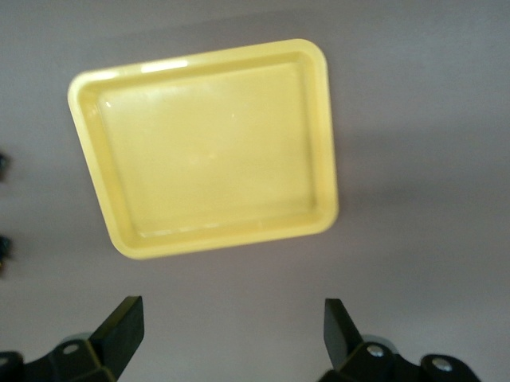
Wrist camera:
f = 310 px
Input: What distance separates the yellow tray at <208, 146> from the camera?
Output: The depth is 441 millimeters.
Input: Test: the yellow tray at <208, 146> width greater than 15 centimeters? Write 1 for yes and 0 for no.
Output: 1
